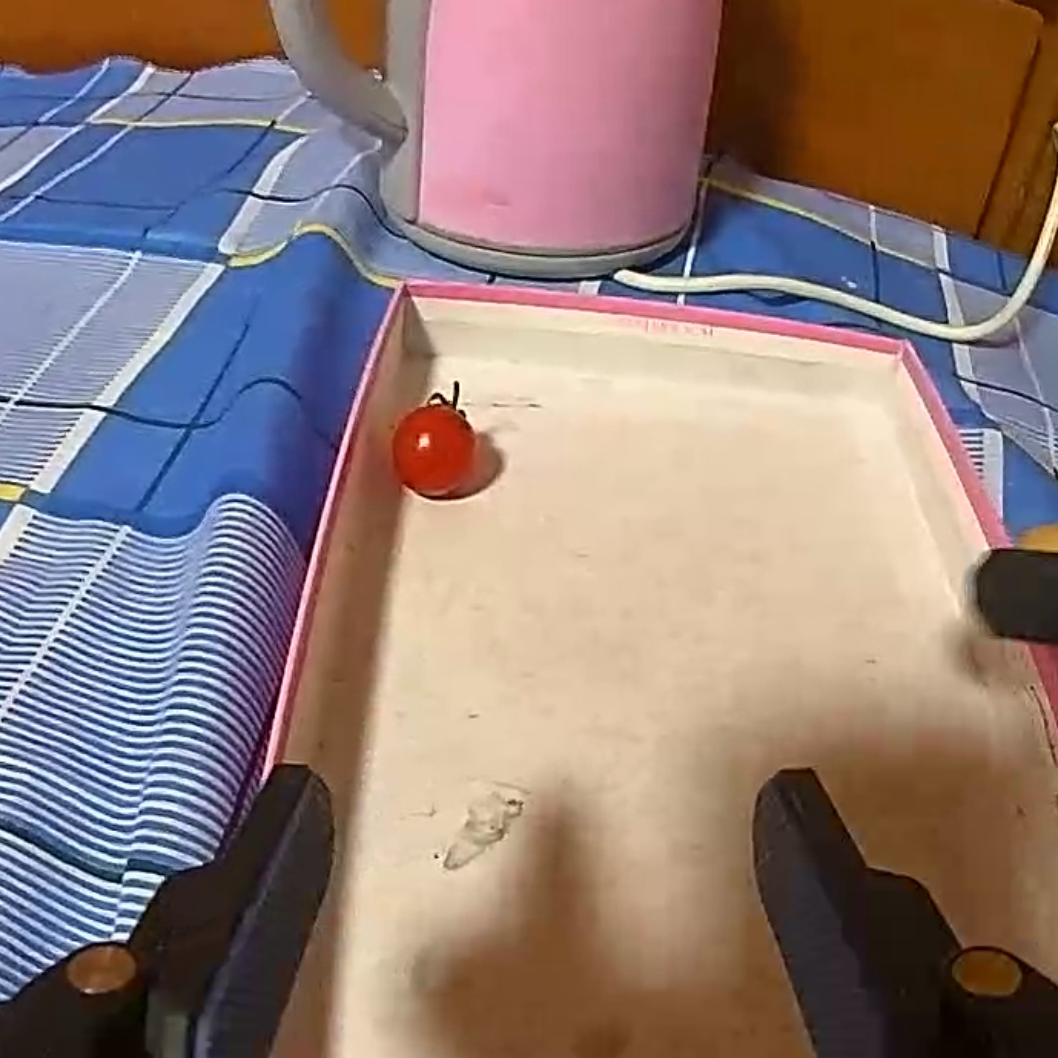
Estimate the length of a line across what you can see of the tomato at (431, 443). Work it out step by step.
Physical span ≈ 2.7 cm
Opposite edges: (416, 408), (453, 495)
Apparent span = √((453 - 416)² + (495 - 408)²) = 95 px
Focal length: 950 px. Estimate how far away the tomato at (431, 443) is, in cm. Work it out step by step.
Depth = focal length · physical span / apparent span = 950 · 2.7 / 95 = 27.0 cm
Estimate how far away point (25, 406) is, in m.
0.302
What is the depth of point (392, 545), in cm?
26.3
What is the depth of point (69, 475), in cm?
27.6
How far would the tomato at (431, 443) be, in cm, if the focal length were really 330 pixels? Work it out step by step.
Depth = focal length · physical span / apparent span = 330 · 2.7 / 95 = 9.4 cm
